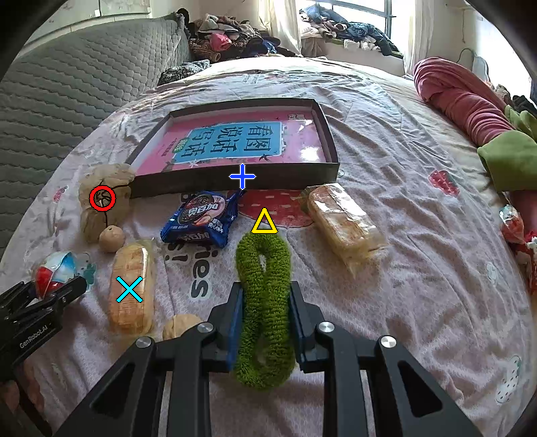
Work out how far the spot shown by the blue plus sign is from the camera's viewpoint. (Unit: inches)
8.7 inches or so.
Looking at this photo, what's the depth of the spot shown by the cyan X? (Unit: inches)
The spot shown by the cyan X sits about 5.2 inches away.
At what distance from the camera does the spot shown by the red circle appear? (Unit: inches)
Roughly 7.3 inches from the viewpoint.
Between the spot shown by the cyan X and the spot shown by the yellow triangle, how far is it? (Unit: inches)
That's roughly 5.5 inches.
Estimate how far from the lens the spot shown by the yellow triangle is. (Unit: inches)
Around 7.9 inches.
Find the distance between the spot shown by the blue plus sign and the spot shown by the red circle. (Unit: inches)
Around 6.9 inches.
